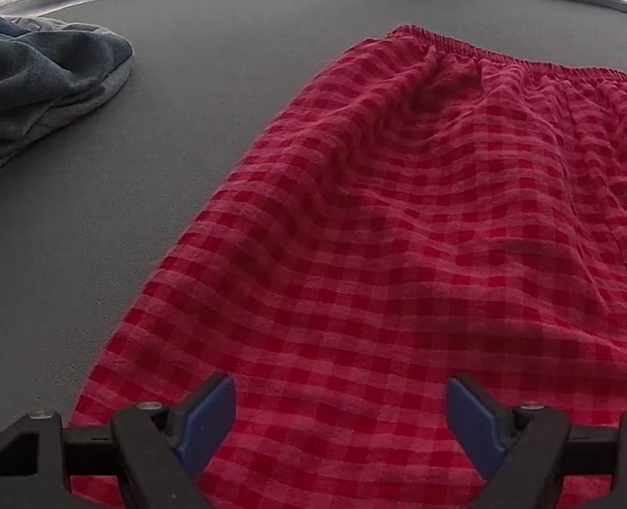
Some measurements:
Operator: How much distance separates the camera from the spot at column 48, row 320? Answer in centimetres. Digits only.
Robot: 23.9
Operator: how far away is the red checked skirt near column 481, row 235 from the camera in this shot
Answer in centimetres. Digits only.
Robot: 23.2
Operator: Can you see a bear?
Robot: no
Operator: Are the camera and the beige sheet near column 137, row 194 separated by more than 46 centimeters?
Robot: no beige sheet in view
